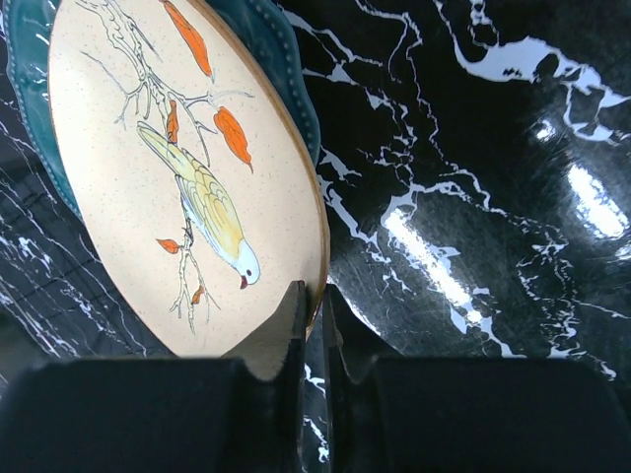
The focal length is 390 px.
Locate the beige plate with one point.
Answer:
[168,168]

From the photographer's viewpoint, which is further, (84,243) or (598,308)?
(84,243)

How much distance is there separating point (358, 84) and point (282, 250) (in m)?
0.09

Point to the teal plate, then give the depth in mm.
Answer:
(266, 40), 134 mm

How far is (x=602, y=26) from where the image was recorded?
0.13 meters

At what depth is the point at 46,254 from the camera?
1.170 ft

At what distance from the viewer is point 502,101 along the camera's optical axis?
6.04 inches

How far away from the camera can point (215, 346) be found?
7.84 inches

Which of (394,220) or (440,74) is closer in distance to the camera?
(440,74)

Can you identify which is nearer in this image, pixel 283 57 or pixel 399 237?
pixel 283 57

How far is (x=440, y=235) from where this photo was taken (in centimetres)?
18.9

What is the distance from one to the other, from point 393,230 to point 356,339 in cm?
11.7

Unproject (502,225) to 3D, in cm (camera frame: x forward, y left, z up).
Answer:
(17.5, -8.3, 0.7)

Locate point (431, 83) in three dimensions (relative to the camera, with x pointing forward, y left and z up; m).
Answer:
(0.161, -0.047, 0.066)

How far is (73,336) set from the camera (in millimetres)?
409

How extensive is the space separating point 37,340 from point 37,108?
1.124 feet

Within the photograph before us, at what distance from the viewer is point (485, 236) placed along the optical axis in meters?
0.18

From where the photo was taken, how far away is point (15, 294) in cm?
42.2

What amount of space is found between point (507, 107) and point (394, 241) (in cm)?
8.0
